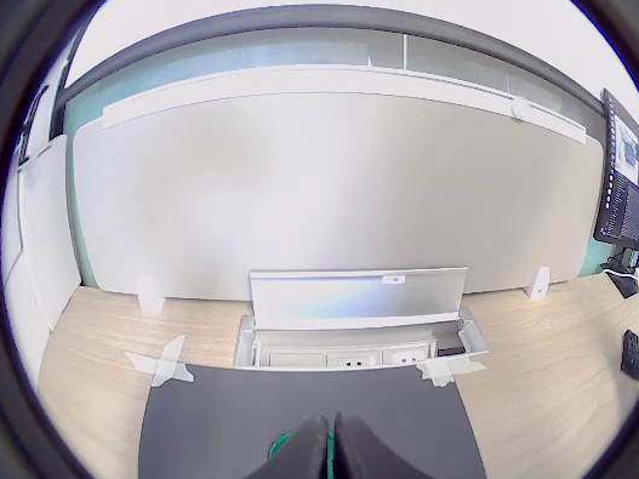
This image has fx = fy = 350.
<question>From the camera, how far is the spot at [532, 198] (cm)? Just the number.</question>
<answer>40.9</answer>
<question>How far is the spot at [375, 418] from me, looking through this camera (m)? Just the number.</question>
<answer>0.324</answer>
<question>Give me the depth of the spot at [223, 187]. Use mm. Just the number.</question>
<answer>407</answer>
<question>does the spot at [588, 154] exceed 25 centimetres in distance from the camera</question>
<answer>yes</answer>
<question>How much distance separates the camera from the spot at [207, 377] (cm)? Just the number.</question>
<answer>37.1</answer>
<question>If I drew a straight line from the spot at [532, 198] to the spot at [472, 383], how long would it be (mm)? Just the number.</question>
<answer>279</answer>
